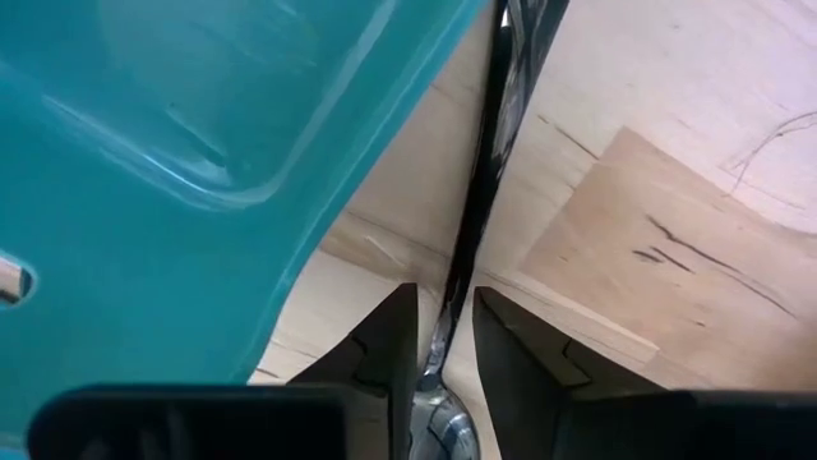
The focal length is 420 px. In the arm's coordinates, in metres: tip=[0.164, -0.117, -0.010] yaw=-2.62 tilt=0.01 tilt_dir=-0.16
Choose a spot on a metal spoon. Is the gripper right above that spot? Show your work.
Metal spoon: pixel (526, 21)
Going straight down, the gripper lands at: (447, 291)
Offset right in the picture ≈ 0.015 m
Offset up in the picture ≈ 0.068 m
Picture right, in the arm's axes = (cos(yaw), sin(yaw)) = (cos(-2.62), sin(-2.62)) = (-0.867, -0.498)
Picture up, in the arm's axes = (-sin(yaw), cos(yaw)) = (0.498, -0.867)
Move = offset right × picture right + offset up × picture up = 0.015 × (-0.867, -0.498) + 0.068 × (0.498, -0.867) = (0.021, -0.066) m
Goal = tip + move = (0.164, -0.117) + (0.021, -0.066) = (0.185, -0.183) m
Length of the move = √(0.021² + (-0.066)²) = 0.069 m
Lined up (within 0.02 m)? 0.069 ≥ 0.02, so no
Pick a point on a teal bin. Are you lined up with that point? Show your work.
Teal bin: pixel (202, 114)
Going straight down, the gripper lands at: (447, 291)
Offset right in the picture ≈ -0.058 m
Offset up in the picture ≈ 0.047 m
Picture right, in the arm's axes = (cos(yaw), sin(yaw)) = (cos(-2.62), sin(-2.62)) = (-0.867, -0.498)
Picture up, in the arm's axes = (-sin(yaw), cos(yaw)) = (0.498, -0.867)
Move = offset right × picture right + offset up × picture up = -0.058 × (-0.867, -0.498) + 0.047 × (0.498, -0.867) = (0.074, -0.012) m
Goal = tip + move = (0.164, -0.117) + (0.074, -0.012) = (0.238, -0.129) m
Length of the move = √(0.074² + (-0.012)²) = 0.075 m
Lined up (within 0.02 m)? 0.075 ≥ 0.02, so no
